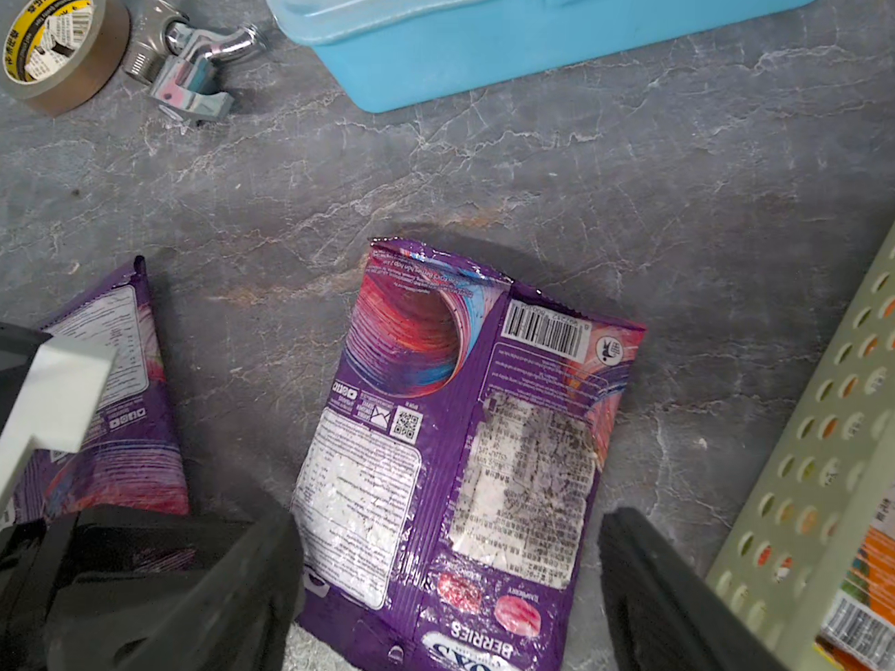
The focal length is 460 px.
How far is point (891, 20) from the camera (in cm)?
22.0
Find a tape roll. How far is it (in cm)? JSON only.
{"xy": [67, 37], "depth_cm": 33.4}
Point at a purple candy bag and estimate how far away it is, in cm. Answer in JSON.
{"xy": [456, 456], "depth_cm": 19.2}
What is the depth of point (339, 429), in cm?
20.8
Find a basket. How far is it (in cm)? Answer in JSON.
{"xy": [860, 416], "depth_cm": 13.7}
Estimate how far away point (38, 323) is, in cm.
28.8
